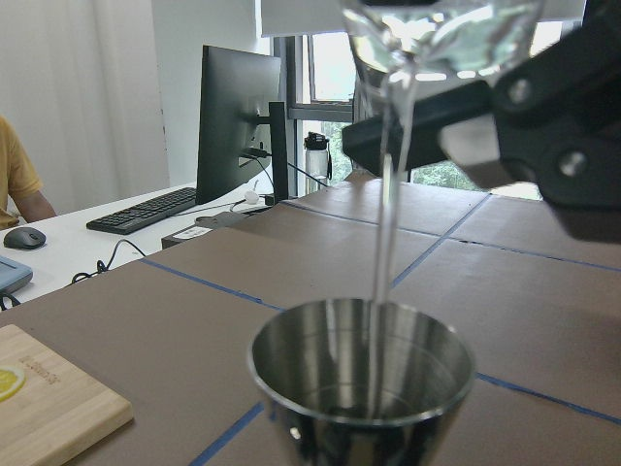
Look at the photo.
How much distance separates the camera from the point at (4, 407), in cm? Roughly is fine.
40 cm
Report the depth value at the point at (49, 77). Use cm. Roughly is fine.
242 cm
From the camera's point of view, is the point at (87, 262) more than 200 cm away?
no
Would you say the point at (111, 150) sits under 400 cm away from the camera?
yes
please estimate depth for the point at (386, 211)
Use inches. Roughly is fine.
8 in
